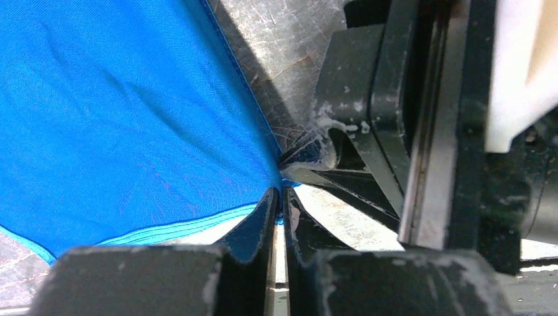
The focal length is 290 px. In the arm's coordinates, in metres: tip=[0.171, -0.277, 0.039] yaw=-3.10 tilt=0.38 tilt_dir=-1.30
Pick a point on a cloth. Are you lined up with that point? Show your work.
Cloth: at (140, 153)
Where the gripper would land: (282, 177)
Gap right in the picture ≈ -0.090 m
Gap up in the picture ≈ 0.007 m
Picture right, in the arm's axes = (cos(yaw), sin(yaw)) = (cos(-3.10), sin(-3.10)) = (-0.999, -0.042)
Picture up, in the arm's axes = (-sin(yaw), cos(yaw)) = (0.042, -0.999)
Move = gap right × picture right + gap up × picture up = -0.090 × (-0.999, -0.042) + 0.007 × (0.042, -0.999) = (0.090, -0.003) m
New position = tip + move = (0.171, -0.277) + (0.090, -0.003) = (0.261, -0.280) m
Length of the move = √(0.090² + (-0.003)²) = 0.090 m
Lined up (within 0.02 m)? 0.090 ≥ 0.02, so no
